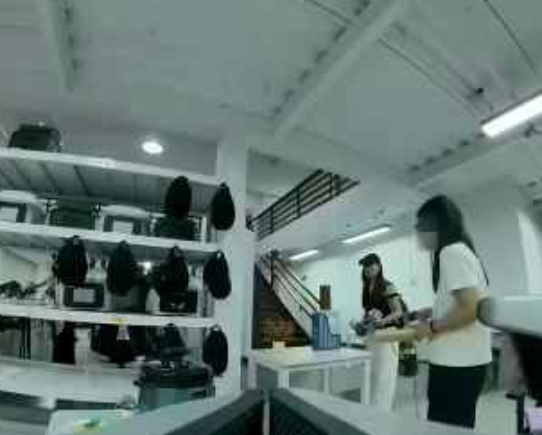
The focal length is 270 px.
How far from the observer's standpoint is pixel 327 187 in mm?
5329

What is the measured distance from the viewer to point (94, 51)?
1759mm

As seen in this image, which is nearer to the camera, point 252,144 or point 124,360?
point 124,360

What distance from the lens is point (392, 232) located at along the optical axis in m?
5.031

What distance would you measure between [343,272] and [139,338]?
4.568m

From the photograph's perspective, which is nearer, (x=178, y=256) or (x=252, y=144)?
(x=178, y=256)

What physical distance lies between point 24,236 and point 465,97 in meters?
3.533

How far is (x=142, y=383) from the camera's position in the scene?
672 millimetres

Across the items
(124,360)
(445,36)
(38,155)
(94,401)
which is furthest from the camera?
(124,360)

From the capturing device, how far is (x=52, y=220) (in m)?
1.339

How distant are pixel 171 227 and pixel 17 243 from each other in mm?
1068

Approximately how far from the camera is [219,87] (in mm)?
2285

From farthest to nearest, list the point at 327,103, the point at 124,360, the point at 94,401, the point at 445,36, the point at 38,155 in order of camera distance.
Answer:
the point at 327,103
the point at 124,360
the point at 445,36
the point at 38,155
the point at 94,401

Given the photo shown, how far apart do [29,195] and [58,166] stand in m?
0.257

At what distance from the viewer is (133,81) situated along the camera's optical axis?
2.123 m

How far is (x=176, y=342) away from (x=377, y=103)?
2547 millimetres

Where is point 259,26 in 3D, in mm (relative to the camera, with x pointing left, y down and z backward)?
(75, -1343, -1740)

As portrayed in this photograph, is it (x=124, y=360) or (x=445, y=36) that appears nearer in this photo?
(x=445, y=36)

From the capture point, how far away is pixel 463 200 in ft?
12.908

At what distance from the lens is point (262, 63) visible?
2.061m

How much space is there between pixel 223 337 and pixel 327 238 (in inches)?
199.17

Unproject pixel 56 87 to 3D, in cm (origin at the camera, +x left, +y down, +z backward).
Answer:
(176.5, -115.0, -185.0)

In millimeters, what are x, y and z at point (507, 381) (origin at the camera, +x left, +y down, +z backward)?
(-2996, 1941, -2383)
